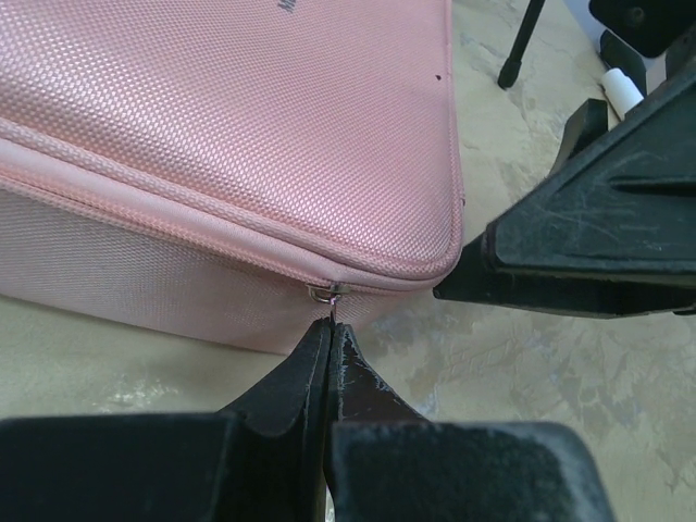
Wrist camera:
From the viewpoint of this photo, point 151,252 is 11.9 centimetres away.
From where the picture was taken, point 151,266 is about 12.6 centimetres away.
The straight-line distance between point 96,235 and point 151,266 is 1.7 centimetres.
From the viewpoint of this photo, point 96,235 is 11.4 centimetres away.
